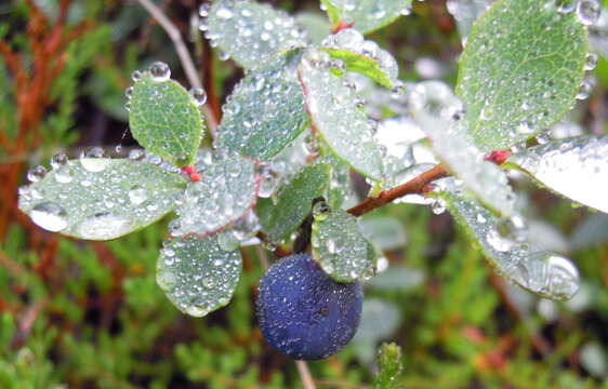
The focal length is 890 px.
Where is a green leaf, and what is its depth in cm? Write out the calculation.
Location: (102, 197)
Edges: (20, 205), (184, 186)
Span in the image = √((184 − 20)² + (205 − 186)²) = 165 px
True span ≈ 1.3 cm
Depth = focal length × true span ÷ span in the image = 890 × 1.3 ÷ 165 = 7.0 cm
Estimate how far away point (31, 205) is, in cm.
6.5
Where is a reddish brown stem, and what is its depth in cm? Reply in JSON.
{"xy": [399, 191], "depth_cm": 6.9}
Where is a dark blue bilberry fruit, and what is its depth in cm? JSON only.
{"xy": [307, 309], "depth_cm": 7.0}
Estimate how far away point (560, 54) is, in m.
0.07
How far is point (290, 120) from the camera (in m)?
0.07
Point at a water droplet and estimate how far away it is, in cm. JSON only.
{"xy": [49, 216], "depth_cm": 6.5}
